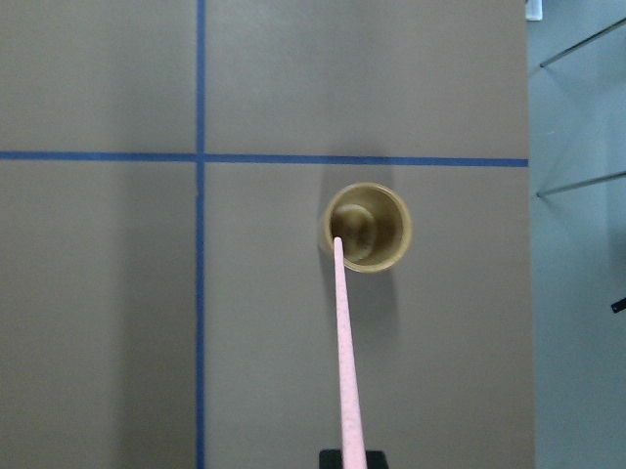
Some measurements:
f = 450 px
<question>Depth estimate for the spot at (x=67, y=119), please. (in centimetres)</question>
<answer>52.1 cm</answer>
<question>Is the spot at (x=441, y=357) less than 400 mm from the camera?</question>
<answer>Nope</answer>
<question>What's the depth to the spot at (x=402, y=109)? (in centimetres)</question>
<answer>54.6 cm</answer>
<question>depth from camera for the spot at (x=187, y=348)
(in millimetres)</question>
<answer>523 mm</answer>
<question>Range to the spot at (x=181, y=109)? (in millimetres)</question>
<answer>529 mm</answer>
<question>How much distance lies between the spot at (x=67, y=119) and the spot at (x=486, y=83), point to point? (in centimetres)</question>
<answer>50.0 cm</answer>
